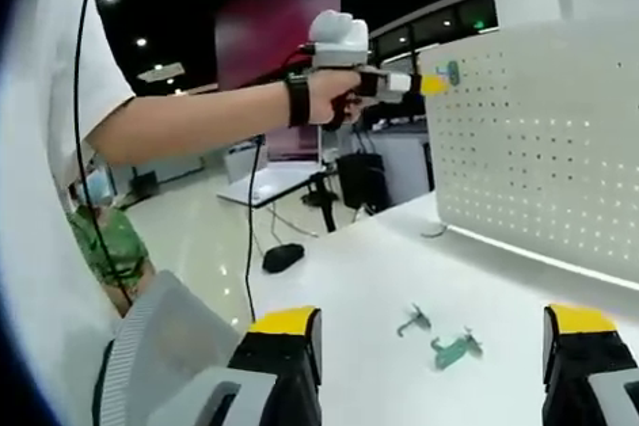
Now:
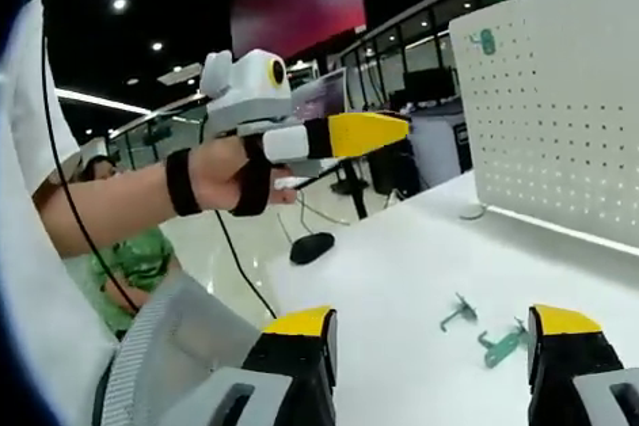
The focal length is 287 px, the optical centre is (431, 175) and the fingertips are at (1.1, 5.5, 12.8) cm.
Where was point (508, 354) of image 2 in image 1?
[457, 359]
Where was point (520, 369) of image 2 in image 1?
[470, 373]
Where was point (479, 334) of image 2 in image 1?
[432, 340]
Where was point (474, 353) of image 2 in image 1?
[426, 357]
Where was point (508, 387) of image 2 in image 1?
[459, 389]
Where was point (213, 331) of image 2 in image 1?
[196, 333]
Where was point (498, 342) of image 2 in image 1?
[447, 347]
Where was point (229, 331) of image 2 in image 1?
[211, 333]
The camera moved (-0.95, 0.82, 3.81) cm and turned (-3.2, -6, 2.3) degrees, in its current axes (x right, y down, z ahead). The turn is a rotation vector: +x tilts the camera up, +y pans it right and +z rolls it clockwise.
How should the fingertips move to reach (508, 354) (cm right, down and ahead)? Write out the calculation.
In image 1: (457, 359)
Lens distortion: large, but it mostly cancels out here
Without the rotation = (457, 359) rotated by (3.2, 6, -2.3) degrees = (493, 338)
Shift in y = 338 - 354 = -16 px
Pixels from centre = 338 - 175 = 163 px
Depth = (focal length * move down - pixels from centre * move ahead) / shift = (287 * 0.82 - 163 * 3.81) / (-16) = (235.34 - 621.03) / (-16) = -385.69 / (-16) = 24.1 cm
Right of the camera ≈ 7.7 cm
Down from the camera ≈ 18.0 cm
From the fingertips = (right, down, depth) - fingertips = (7.7, 18.0, 24.1) - (1.1, 5.5, 12.8) = (6.6, 12.5, 11.3) cm
Between the fingers? no
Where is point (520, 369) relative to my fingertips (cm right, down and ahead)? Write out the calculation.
In image 1: (470, 373)
Lens distortion: too large to triangulate
Depth ≈ 22.3 cm
Right of the camera ≈ 8.6 cm
Down from the camera ≈ 18.9 cm
From the fingertips = (right, down, depth) - fingertips = (8.6, 18.9, 22.3) - (1.1, 5.5, 12.8) = (7.5, 13.4, 9.5) cm
Between the fingers? no
